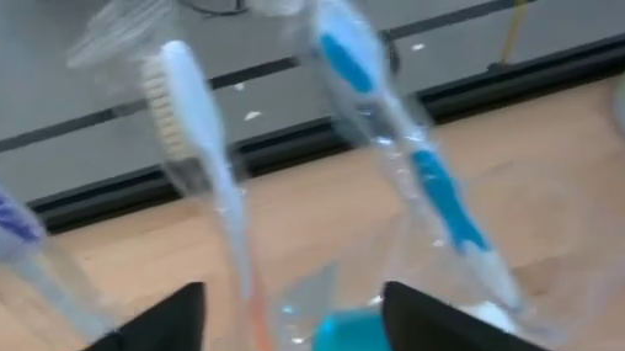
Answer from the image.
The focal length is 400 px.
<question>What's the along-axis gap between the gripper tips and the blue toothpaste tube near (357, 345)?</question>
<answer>Something like 5 cm.</answer>
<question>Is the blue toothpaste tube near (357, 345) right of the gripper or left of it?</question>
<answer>From what I can see, right.</answer>
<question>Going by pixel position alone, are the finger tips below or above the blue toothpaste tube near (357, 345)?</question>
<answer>The finger tips appear above the blue toothpaste tube near (357, 345) in the image.</answer>
